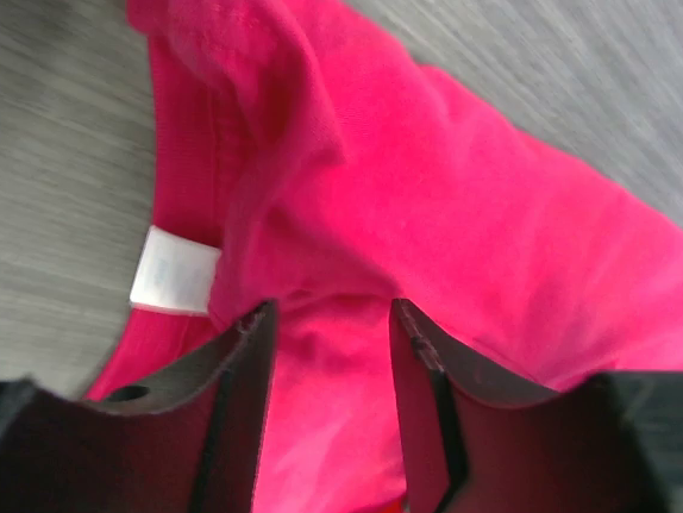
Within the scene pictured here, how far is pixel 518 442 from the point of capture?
0.050 meters

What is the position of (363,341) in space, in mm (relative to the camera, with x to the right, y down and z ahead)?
(8, 30, 166)

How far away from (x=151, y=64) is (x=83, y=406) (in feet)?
0.312

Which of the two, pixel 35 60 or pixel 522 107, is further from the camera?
pixel 522 107

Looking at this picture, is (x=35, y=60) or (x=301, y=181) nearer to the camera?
(x=35, y=60)

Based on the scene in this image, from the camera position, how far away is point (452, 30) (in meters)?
0.148

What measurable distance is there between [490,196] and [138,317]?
0.127 meters

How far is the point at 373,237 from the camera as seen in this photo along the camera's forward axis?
0.496ft

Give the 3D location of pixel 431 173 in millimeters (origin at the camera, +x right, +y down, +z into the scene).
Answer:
(30, -28, 156)

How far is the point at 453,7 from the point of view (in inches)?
5.71

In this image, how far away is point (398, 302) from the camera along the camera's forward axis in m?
0.134

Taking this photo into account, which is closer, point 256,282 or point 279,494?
point 256,282

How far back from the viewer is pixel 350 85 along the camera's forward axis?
0.434 feet

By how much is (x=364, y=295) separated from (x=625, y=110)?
150 mm

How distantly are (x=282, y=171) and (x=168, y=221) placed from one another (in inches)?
1.34

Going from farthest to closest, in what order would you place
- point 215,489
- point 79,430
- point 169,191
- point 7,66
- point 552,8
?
point 552,8 → point 169,191 → point 7,66 → point 215,489 → point 79,430

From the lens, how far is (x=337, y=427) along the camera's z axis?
174 millimetres

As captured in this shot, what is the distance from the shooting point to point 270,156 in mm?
129

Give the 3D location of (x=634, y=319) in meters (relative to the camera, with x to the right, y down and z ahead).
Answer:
(0.157, 0.034, 0.248)

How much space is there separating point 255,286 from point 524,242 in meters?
0.114

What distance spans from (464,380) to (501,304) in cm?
12.6

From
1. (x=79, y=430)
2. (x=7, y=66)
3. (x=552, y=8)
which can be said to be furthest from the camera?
(x=552, y=8)

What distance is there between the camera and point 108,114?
0.366ft
